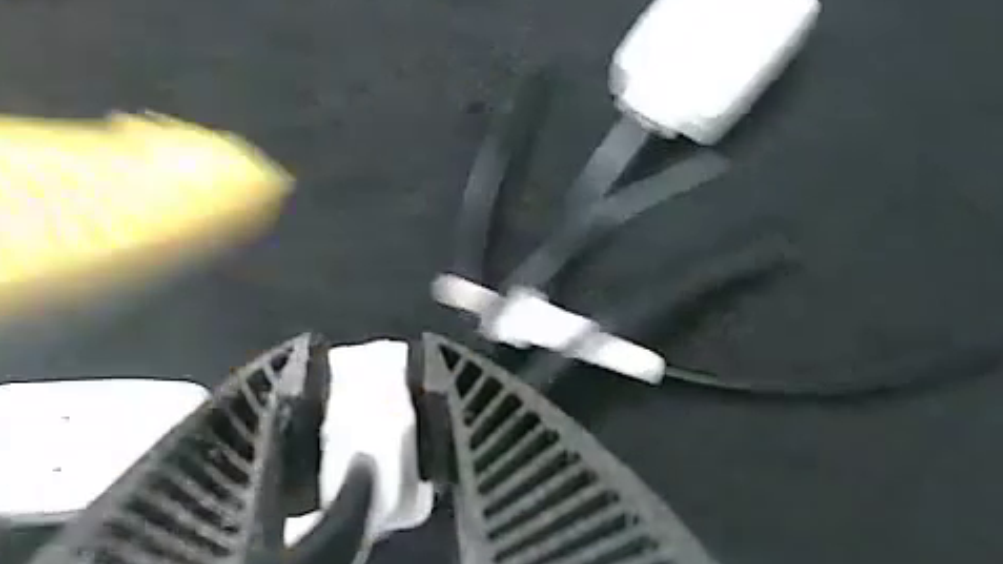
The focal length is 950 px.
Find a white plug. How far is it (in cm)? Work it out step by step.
Position in the image: (730, 22)
Edge pixels: (654, 1), (764, 89)
Apparent span = sqrt((764 - 654)^2 + (89 - 1)^2) = 141 px
Actual span ≈ 3.9 cm
Distance from the camera = focal length * actual span / apparent span = 950 * 3.9 / 141 = 26.3 cm
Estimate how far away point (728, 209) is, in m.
0.255
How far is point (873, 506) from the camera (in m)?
0.219
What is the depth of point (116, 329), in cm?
25.3
